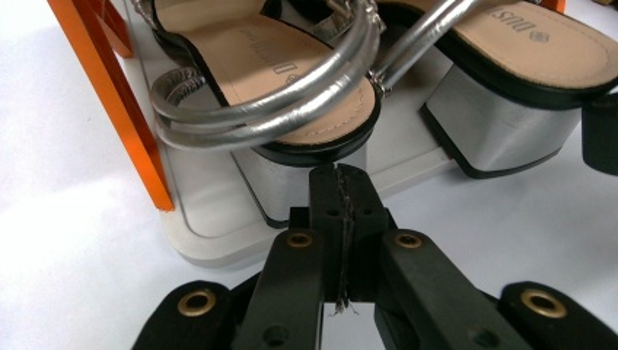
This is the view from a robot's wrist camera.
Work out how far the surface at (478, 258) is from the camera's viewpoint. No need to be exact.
Somewhere near 6 inches.
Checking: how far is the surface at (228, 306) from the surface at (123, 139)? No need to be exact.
About 4 inches.
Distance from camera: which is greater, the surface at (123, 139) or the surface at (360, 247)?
The farther one is the surface at (123, 139).
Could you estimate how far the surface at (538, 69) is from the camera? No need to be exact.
Depth: 4 inches.
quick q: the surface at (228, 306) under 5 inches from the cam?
Yes.
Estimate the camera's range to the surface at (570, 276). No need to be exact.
Roughly 6 inches.
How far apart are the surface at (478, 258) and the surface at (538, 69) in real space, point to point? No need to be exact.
My estimate is 3 inches.
